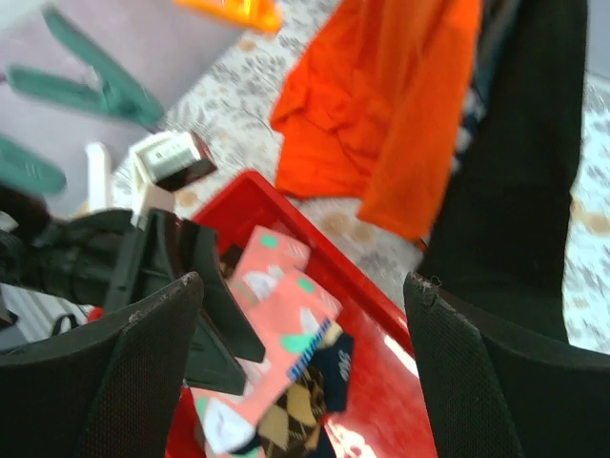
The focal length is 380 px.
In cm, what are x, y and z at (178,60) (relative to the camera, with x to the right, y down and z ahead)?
(-23.0, -31.3, 67.4)

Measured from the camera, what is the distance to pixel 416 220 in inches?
13.03

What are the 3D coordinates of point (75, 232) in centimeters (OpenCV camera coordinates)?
(-16.0, -0.1, 25.8)

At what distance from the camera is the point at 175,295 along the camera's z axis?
0.122 meters

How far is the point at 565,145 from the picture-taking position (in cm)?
21.8

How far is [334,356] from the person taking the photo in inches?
16.79

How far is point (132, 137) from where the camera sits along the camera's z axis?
2.262ft

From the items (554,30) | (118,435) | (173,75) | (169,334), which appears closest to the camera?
(118,435)

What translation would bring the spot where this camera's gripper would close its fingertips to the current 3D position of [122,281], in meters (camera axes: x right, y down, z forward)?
(-0.106, 0.009, 0.071)

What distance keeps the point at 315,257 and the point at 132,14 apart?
47.4 cm

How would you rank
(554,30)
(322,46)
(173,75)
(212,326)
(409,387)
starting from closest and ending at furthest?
(554,30) < (212,326) < (409,387) < (322,46) < (173,75)

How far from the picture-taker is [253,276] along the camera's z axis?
1.521ft

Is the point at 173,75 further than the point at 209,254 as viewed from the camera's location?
Yes

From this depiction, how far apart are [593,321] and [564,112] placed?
1.045 ft

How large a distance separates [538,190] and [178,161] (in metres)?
0.247

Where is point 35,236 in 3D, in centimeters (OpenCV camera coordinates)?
(-17.3, 0.2, 23.7)

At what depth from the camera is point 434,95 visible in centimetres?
21.8

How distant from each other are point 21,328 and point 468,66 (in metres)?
0.697

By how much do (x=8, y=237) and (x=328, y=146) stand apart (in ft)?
1.378

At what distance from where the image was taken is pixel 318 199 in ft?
1.773

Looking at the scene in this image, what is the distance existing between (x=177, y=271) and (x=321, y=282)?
28.4cm

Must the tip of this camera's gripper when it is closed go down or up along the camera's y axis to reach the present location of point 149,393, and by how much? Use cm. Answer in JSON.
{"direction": "down", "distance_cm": 2.5}

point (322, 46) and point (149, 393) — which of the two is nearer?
point (149, 393)

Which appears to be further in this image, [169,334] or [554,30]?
[554,30]

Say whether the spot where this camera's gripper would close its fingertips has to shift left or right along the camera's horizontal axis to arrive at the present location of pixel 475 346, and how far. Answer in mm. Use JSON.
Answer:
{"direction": "right", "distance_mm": 41}

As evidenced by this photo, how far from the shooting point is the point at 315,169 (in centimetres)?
55.1

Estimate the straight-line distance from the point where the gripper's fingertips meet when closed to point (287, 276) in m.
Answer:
0.322
